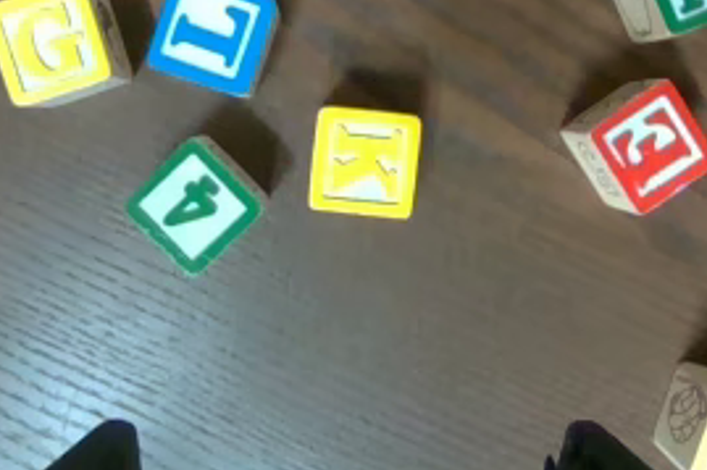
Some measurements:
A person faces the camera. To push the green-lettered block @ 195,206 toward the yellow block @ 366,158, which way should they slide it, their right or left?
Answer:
left
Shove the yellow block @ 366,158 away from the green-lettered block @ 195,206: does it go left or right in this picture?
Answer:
right
